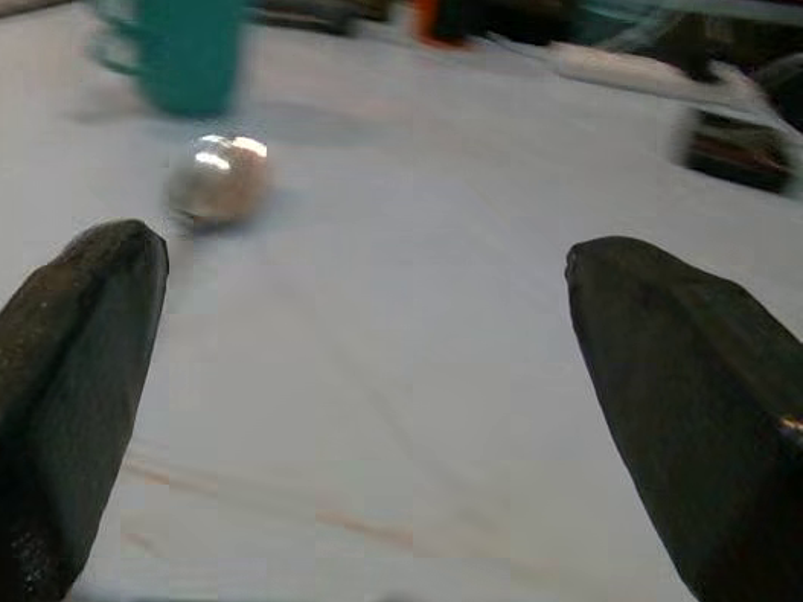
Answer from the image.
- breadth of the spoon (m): 0.047
